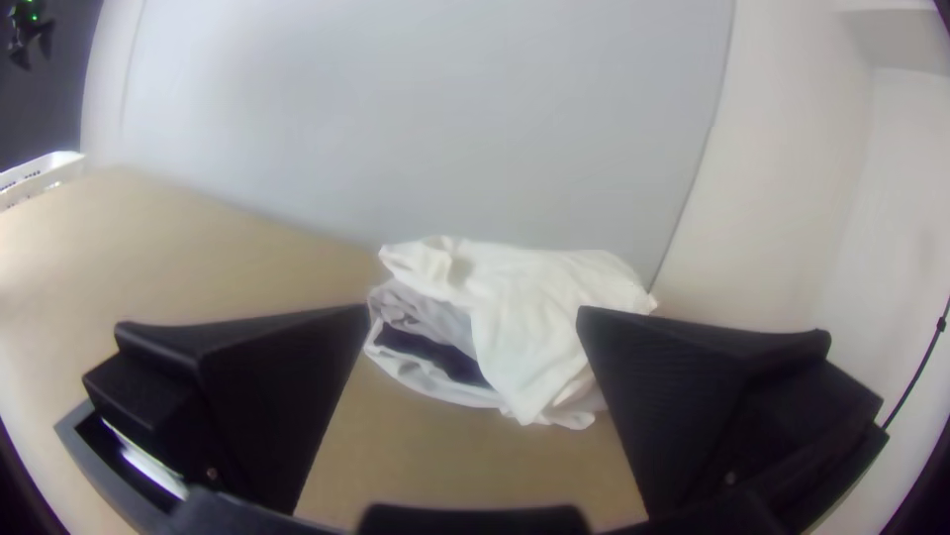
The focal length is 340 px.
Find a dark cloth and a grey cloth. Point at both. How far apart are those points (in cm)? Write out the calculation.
Dark cloth: at (460, 367), depth ≈ 33.9 cm
Grey cloth: at (424, 316), depth ≈ 35.0 cm
Difference in the image plane ≈ 6.6 cm
Depth difference = 35.0 − 33.9 = 1.1 cm
Straight-line distance = √(difference in the image plane² + depth difference²) = √(6.6² + 1.1²) = 6.7 cm
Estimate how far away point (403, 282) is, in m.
0.392
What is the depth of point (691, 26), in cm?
59.3
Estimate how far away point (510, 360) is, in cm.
28.9
